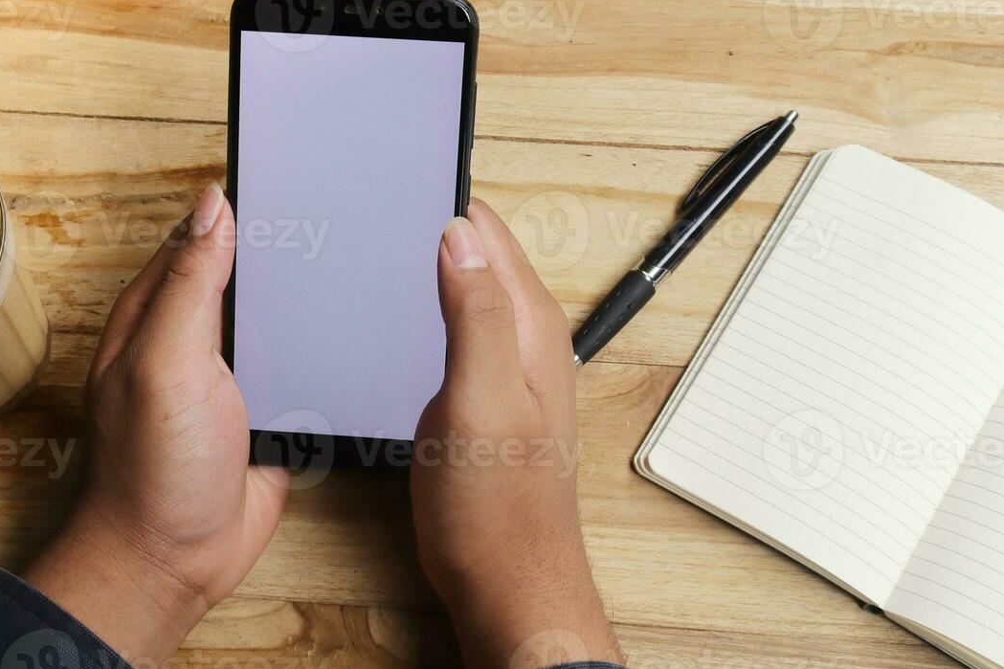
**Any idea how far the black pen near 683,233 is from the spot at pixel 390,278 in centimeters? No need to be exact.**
11 centimeters.

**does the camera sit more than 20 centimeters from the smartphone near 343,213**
Yes.

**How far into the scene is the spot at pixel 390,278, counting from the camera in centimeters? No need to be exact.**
39 centimeters.

